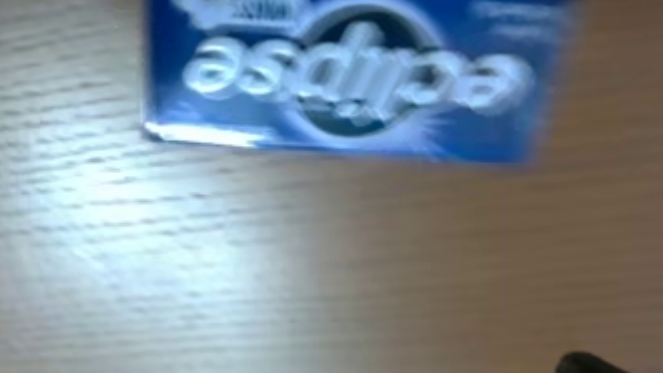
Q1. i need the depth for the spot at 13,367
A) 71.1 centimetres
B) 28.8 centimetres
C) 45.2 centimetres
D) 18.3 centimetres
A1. D

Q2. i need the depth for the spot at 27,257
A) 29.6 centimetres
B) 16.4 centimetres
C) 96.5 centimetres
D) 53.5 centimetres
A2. B

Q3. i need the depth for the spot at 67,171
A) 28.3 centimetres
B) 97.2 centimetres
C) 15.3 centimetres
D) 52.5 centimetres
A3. C

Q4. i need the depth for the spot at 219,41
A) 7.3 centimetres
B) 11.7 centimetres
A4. B

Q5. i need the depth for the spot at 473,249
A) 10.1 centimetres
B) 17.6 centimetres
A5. B

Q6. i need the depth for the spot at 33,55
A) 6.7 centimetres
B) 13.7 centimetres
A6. B

